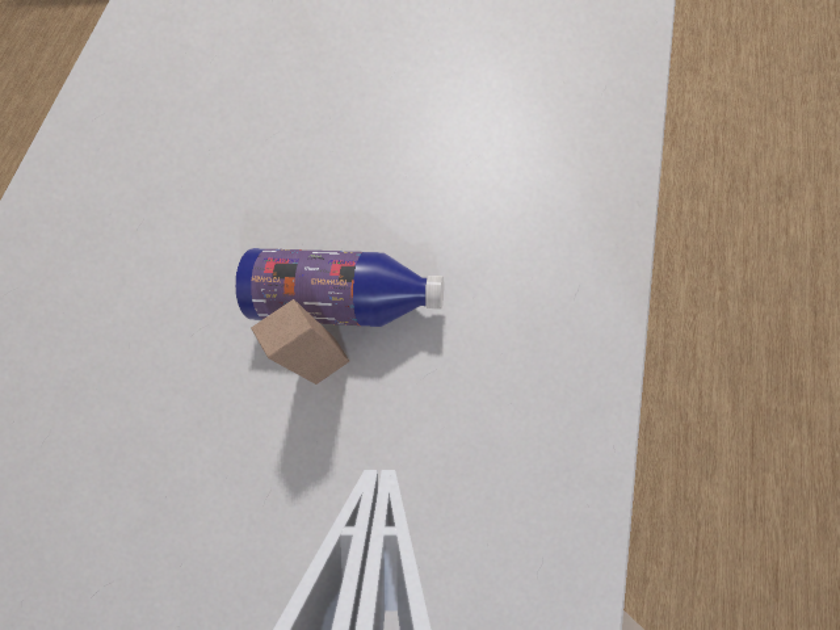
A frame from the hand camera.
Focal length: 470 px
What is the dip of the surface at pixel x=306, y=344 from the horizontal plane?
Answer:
90°
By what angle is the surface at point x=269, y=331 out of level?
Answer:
0°
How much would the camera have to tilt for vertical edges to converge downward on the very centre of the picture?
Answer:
20°
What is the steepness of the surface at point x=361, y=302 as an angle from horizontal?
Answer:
41°
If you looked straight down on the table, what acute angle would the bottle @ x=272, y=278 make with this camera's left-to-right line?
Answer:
5°
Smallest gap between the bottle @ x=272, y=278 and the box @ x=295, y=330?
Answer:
0.5 centimetres
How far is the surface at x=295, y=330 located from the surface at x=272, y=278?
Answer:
8.6 centimetres
